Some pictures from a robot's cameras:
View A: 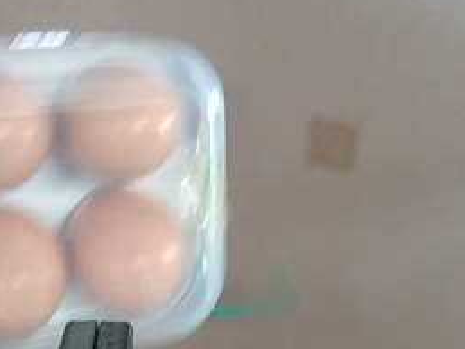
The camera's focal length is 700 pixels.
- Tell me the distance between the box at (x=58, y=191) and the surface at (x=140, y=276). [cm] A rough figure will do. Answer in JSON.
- {"result_cm": 4}
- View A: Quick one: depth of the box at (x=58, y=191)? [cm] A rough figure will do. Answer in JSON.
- {"result_cm": 24}
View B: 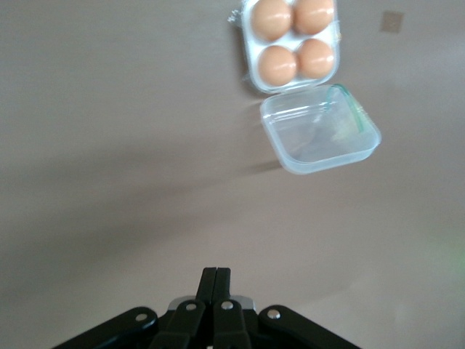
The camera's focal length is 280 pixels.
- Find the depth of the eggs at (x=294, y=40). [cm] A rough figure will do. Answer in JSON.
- {"result_cm": 31}
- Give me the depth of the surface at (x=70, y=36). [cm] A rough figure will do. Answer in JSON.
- {"result_cm": 29}
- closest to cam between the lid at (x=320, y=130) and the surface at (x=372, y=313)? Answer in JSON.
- {"result": "lid at (x=320, y=130)"}
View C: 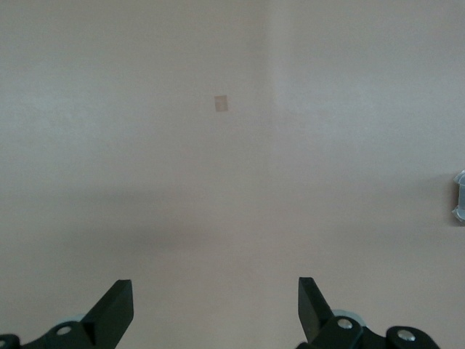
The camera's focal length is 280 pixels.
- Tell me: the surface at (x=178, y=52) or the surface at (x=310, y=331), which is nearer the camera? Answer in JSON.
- {"result": "surface at (x=310, y=331)"}
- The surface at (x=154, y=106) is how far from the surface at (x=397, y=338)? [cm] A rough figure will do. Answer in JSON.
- {"result_cm": 53}
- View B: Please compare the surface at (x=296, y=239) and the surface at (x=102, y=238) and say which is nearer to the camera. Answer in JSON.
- {"result": "surface at (x=102, y=238)"}
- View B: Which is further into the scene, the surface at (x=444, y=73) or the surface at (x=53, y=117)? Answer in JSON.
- {"result": "surface at (x=444, y=73)"}
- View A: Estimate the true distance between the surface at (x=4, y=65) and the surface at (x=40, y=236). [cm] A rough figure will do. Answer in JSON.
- {"result_cm": 6}
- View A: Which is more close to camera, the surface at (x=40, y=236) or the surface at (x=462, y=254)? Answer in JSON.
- {"result": "surface at (x=40, y=236)"}
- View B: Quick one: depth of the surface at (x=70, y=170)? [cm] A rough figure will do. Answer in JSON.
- {"result_cm": 33}
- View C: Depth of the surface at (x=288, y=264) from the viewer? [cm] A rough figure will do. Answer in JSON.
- {"result_cm": 58}
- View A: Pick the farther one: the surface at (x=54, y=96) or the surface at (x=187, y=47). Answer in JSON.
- {"result": "surface at (x=187, y=47)"}
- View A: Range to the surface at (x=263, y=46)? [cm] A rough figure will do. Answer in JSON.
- {"result_cm": 32}
